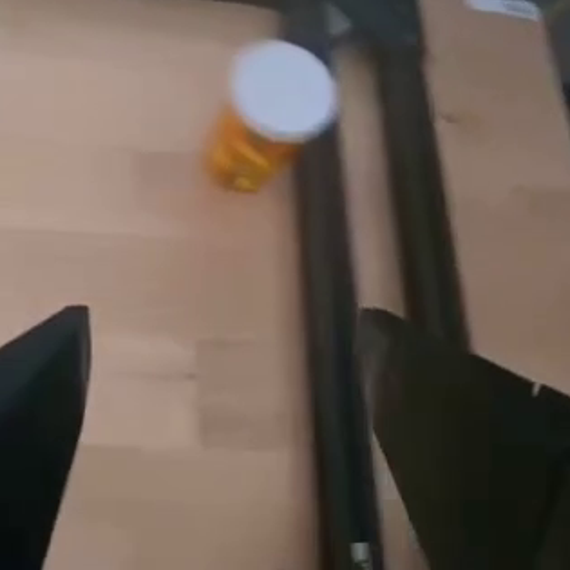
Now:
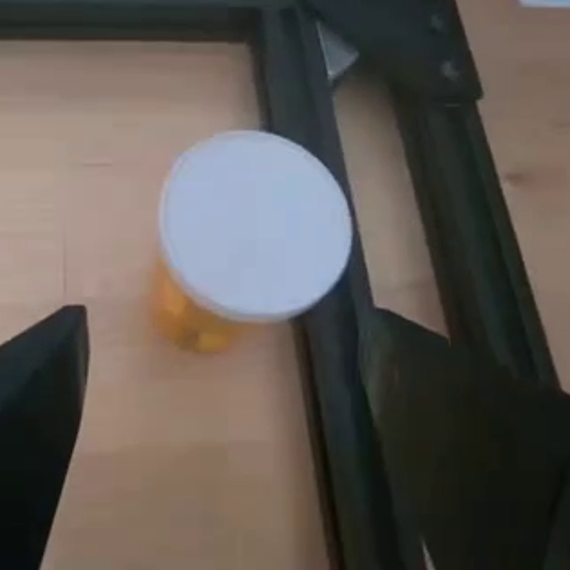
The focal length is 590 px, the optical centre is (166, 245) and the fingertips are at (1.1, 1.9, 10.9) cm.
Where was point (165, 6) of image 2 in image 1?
out of view
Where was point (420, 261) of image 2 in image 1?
[378, 162]
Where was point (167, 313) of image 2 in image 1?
[215, 163]
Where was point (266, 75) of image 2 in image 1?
[288, 31]
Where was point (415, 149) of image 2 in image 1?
[382, 90]
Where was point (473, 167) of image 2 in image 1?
[419, 104]
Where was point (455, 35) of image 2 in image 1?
[416, 18]
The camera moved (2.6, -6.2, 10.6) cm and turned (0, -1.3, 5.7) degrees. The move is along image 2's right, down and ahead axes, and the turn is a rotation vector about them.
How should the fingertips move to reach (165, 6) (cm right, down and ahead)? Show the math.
Same point in image 1: out of view, so can't triangulate
Depth by eye: about 21.1 cm
Right of the camera = (x - centre x) * depth / focal length = (165 - 166) * 21.1 / 590 = 0.0 cm
Down from the camera = (y - centre y) * depth / focal length = (6 - 245) * 21.1 / 590 = -8.5 cm
From the fingertips = (right, down, depth) - fingertips = (0.0, -8.5, 21.1) - (1.1, 1.9, 10.9) = (-1.1, -10.4, 10.2) cm
Between the fingers? no
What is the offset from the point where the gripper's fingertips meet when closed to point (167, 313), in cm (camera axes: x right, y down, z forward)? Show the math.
Same point in image 1: (215, 163)
Lens distortion: small
Corrected for the turn = (215, 163) rotated by (0, 1.3, -5.7) degrees = (220, 158)
Parallax in y = 158 - 313 = -155 px
Pixels from centre = 158 - 245 = -87 px
Depth = (focal length * move down - pixels from centre * move ahead) / parallax = (590 * (-6.2) - (-87) * 10.6) / (-155) = (-3658 - (-922.2)) / (-155) = -2735.8 / (-155) = 17.7 cm
Right of the camera = (x - centre x) * depth / focal length = (167 - 166) * 17.7 / 590 = 0.0 cm
Down from the camera = (y - centre y) * depth / focal length = (313 - 245) * 17.7 / 590 = 2.0 cm
From the fingertips = (right, down, depth) - fingertips = (0.0, 2.0, 17.7) - (1.1, 1.9, 10.9) = (-1.1, 0.1, 6.8) cm
Between the fingers? no
